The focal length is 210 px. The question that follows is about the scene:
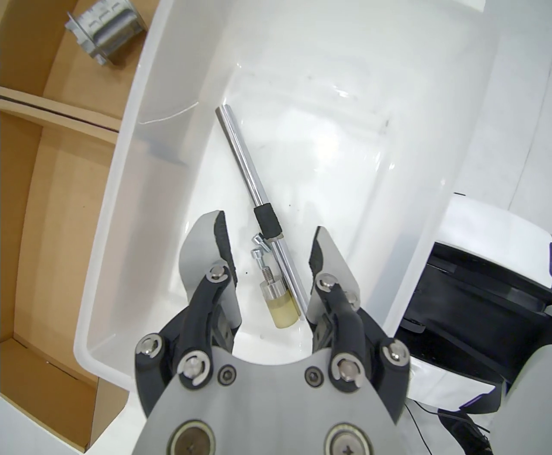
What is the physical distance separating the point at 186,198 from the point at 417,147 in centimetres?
23.5

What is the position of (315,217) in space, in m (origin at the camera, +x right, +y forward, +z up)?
(0.047, 0.209, 0.015)

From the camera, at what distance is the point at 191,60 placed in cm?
16.3

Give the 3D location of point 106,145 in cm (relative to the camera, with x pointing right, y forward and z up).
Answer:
(-18.0, 22.0, 9.7)

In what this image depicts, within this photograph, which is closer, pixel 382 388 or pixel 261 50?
pixel 382 388

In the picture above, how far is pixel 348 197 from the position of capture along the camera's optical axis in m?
0.204

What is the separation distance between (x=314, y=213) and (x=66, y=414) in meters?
0.349

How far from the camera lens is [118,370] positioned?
147mm

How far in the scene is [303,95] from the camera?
0.649 feet

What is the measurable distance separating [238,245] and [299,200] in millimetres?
78

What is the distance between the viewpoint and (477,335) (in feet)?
1.599

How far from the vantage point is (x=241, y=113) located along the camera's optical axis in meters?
0.205

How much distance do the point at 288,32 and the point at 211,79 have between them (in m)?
0.089

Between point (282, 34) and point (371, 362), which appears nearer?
point (371, 362)

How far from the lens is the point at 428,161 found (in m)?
0.191

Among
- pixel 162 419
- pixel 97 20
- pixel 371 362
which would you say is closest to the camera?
pixel 162 419

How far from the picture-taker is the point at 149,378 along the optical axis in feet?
0.206
